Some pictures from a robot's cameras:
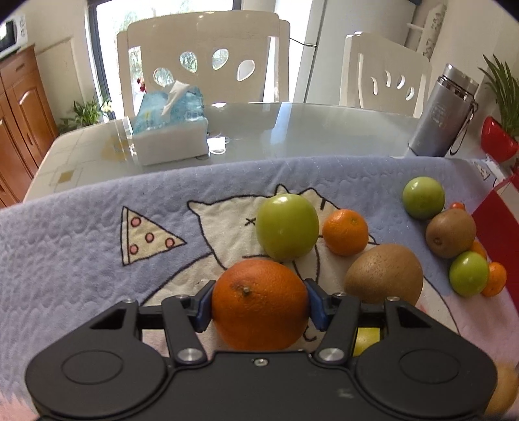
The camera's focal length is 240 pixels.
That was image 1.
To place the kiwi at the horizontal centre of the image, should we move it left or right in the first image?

left

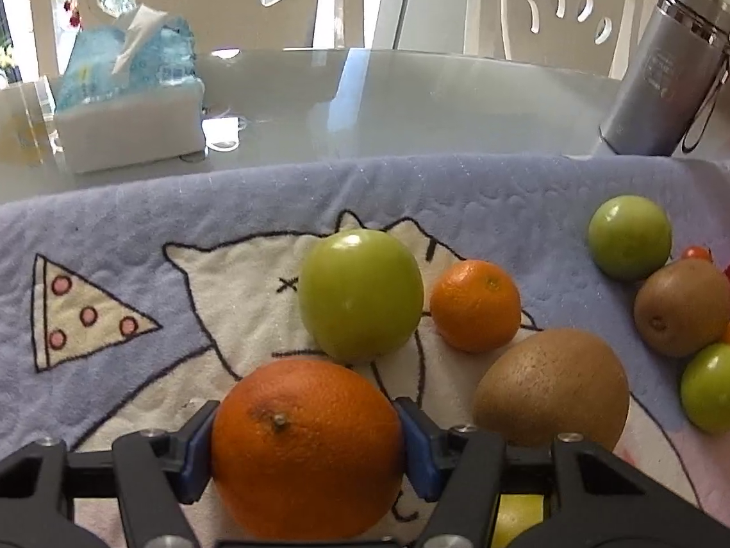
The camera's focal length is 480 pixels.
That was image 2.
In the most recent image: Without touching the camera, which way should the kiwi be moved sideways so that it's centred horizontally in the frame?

left

